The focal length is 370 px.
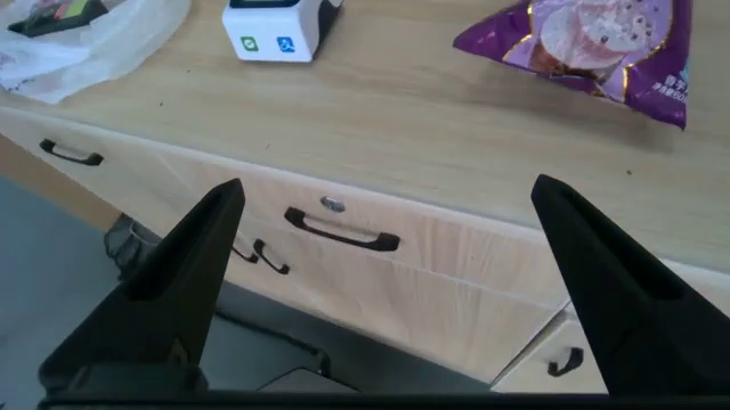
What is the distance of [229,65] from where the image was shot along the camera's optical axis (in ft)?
1.40

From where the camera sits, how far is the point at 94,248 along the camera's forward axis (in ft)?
5.05

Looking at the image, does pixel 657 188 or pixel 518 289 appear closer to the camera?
pixel 657 188

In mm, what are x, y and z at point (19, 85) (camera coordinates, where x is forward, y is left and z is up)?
(463, 430, 148)

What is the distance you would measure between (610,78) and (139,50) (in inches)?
19.90

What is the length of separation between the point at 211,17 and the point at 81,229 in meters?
1.56

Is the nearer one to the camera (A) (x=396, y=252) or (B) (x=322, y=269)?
(A) (x=396, y=252)

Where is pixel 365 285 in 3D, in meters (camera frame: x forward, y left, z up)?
(0.571, -0.002, -0.124)

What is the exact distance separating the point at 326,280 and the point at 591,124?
18.28 inches

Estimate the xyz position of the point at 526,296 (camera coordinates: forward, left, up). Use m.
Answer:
(0.385, -0.167, -0.096)

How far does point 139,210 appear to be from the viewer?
0.74m

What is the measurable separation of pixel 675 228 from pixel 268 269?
0.64 m

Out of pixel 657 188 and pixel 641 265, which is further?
pixel 657 188

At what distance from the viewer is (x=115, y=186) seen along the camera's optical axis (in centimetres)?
64.8

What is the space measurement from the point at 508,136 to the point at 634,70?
0.10 meters

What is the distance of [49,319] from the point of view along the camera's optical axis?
140.8 cm

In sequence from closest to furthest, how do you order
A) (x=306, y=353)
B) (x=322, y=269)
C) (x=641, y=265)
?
(x=641, y=265), (x=322, y=269), (x=306, y=353)

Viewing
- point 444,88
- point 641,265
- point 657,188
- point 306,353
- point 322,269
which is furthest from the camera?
point 306,353

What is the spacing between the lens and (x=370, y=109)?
13.91 inches

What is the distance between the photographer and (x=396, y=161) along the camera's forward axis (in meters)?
0.32

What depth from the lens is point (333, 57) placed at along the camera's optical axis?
1.324ft

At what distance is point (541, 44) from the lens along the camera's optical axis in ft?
0.91

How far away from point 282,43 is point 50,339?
5.208ft
